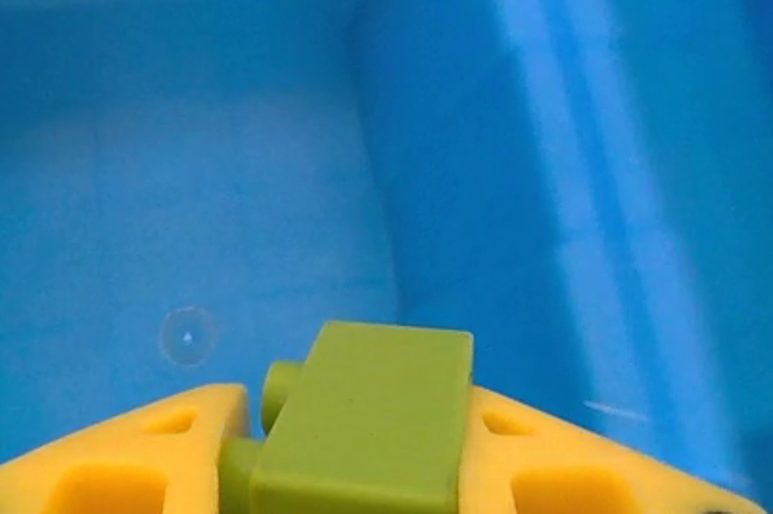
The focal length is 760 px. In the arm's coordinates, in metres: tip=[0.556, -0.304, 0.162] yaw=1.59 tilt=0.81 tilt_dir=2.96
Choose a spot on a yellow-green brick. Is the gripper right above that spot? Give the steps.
Yellow-green brick: at (367, 476)
Spot straight below the gripper: (337, 426)
Offset right in the picture ≈ -0.002 m
Offset up in the picture ≈ -0.004 m
Picture right, in the arm's axes = (cos(yaw), sin(yaw)) = (cos(1.59), sin(1.59)) = (-0.019, 1.000)
Picture up, in the arm's axes = (-sin(yaw), cos(yaw)) = (-1.000, -0.019)
Move = offset right · picture right + offset up · picture up = -0.002 · (-0.019, 1.000) + (-0.004) · (-1.000, -0.019) = (0.004, -0.002) m
Target = tip + move = (0.556, -0.304) + (0.004, -0.002) = (0.560, -0.306) m
Length of the move = √(0.004² + (-0.002)²) = 0.004 m
Lined up (within 0.02 m)? 0.004 < 0.02, so yes
